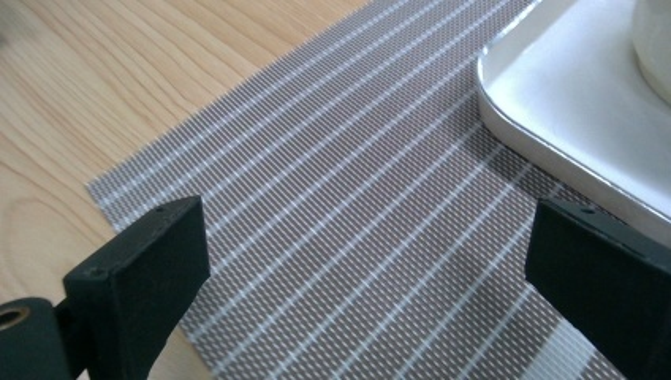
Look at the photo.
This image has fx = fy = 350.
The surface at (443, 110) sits 0.147 m from the camera.
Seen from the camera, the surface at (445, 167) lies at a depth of 0.133 m.
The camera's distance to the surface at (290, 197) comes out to 0.129 m.
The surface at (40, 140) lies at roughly 0.146 m from the camera.
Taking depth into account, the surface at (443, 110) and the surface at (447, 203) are 0.045 m apart.
